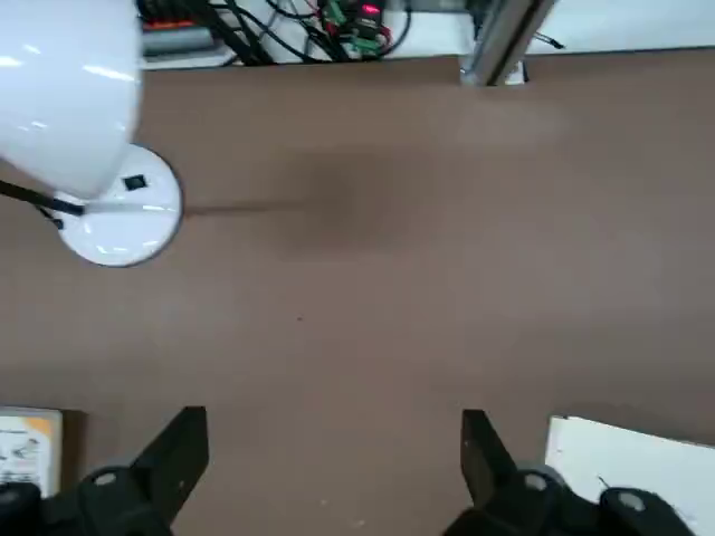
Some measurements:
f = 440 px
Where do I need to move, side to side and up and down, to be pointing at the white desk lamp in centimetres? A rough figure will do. left: 13 / up: 15
